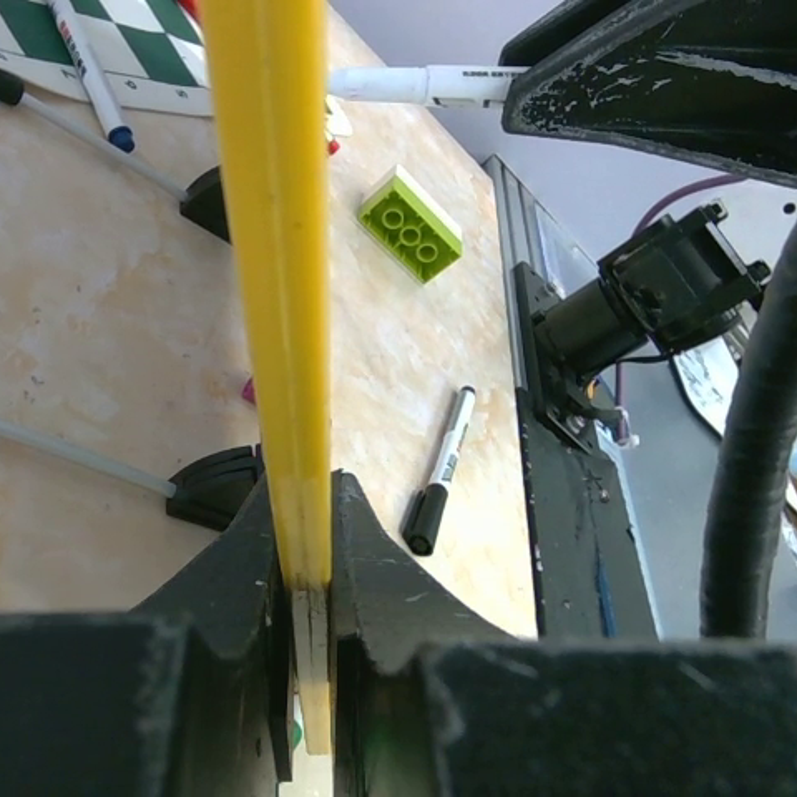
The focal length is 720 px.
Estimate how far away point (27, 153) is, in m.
0.27
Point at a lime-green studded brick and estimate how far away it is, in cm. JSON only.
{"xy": [402, 216], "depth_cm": 46.0}
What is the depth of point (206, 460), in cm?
24.3
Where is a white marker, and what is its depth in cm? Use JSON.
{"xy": [450, 87], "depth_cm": 18.4}
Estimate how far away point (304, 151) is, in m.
0.05
